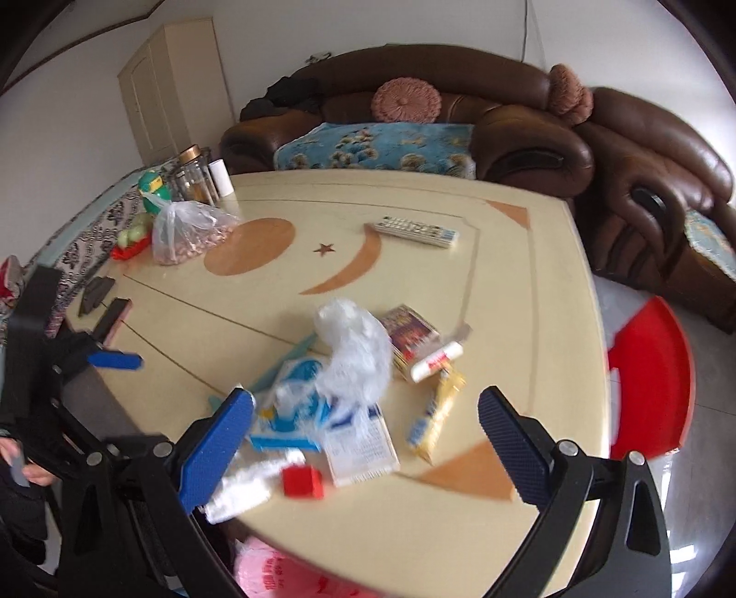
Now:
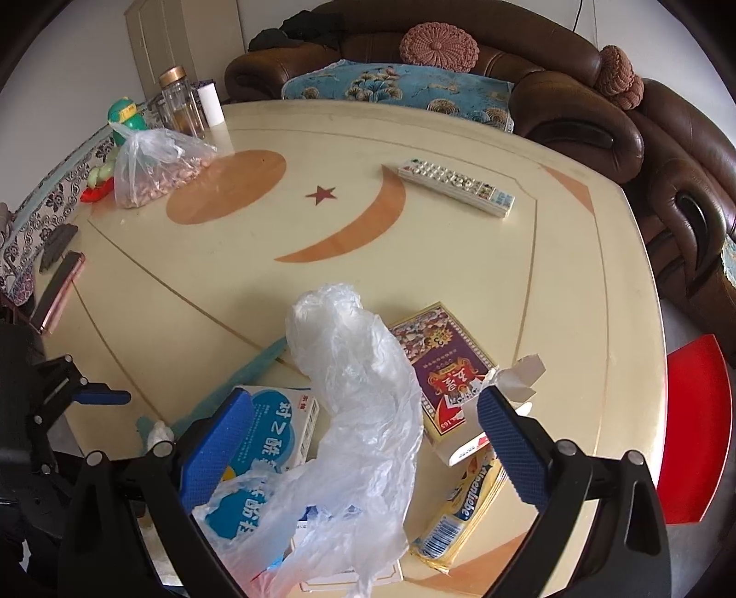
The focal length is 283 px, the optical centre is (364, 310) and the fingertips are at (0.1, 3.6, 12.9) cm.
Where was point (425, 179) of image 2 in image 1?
[393, 230]
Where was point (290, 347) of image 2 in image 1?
[318, 333]
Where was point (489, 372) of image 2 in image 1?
[432, 332]
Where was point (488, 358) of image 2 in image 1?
[433, 327]
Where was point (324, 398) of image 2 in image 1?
[339, 354]
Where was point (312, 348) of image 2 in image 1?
[330, 330]
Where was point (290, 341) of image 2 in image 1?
[318, 330]
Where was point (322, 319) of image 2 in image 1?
[335, 315]
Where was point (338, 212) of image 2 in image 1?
[337, 260]
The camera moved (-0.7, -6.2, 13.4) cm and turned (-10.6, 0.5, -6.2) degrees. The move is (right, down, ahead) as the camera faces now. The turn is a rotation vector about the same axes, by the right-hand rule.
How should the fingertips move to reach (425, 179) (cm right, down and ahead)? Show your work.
In image 1: (393, 230)
Lens distortion: too large to triangulate
Depth ≈ 30.2 cm
Right of the camera ≈ 7.1 cm
Down from the camera ≈ -15.5 cm
From the fingertips = (right, down, depth) - fingertips = (7.1, -15.5, 30.2) - (0.1, 3.6, 12.9) = (7.0, -19.1, 17.3) cm
Would the fingertips close on that exact spot? no
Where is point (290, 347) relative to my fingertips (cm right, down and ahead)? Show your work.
In image 1: (318, 333)
Lens distortion: small
Without the rotation = (318, 333) rotated by (10.6, -0.5, 6.2) degrees = (316, 275)
Disparity in y = 275 - 347 = -72 px
Pixels from centre = 275 - 310 = -35 px
Depth = (focal length * move down - pixels from centre * move ahead) / disparity = (283 * (-6.2) - (-35) * 13.4) / (-72) = (-1754.6 - (-469)) / (-72) = -1285.6 / (-72) = 17.9 cm
Right of the camera ≈ -4.8 cm
Down from the camera ≈ 2.4 cm
From the fingertips = (right, down, depth) - fingertips = (-4.8, 2.4, 17.9) - (0.1, 3.6, 12.9) = (-4.9, -1.2, 5.0) cm
Would the fingertips close on that exact spot? no
